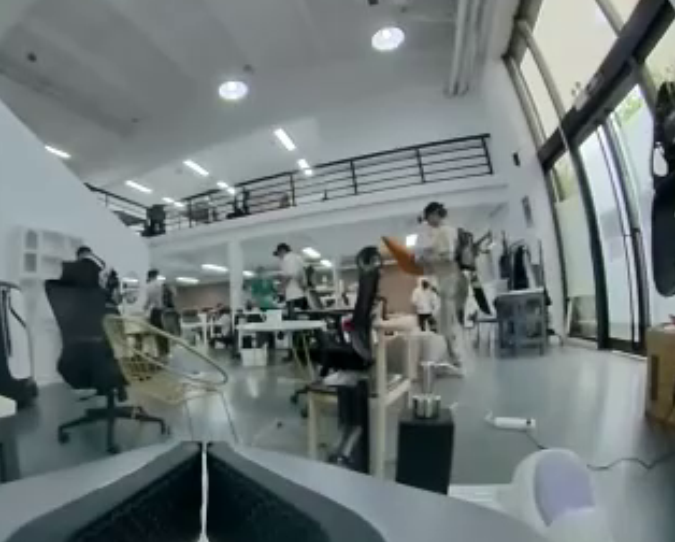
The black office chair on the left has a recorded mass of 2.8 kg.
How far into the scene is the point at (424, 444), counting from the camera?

0.36 m

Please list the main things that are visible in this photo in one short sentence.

The photo shows several people, chairs, tables, ceiling lights, a railing, tall windows and a cardboard-coloured box.

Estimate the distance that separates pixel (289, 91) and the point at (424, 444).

6.77 m

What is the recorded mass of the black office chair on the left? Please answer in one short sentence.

The recorded mass of the black office chair is 2.8 kg.

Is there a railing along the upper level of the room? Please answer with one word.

Yes

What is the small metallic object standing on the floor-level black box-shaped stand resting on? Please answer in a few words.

On top of the black stand.

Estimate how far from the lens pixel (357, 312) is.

2.21 m

